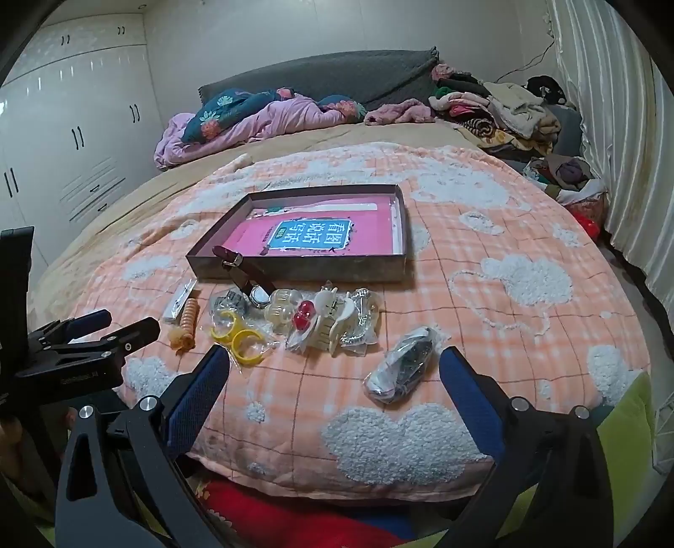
How far is the spot at pixel column 331, row 126 beyond the spot at pixel column 286, row 260 as seen from the camera? Give it in centimetres.
By about 114.4 cm.
Estimate depth: the spot at pixel column 205, row 339. Give it in centimetres.
Roughly 27.5 cm.
Say the depth of the spot at pixel column 471, row 408. Give it in centimetres.
The depth is 8.0 cm.
depth of the spot at pixel column 445, row 131
Give it in centimetres.
About 109.2 cm from the camera.
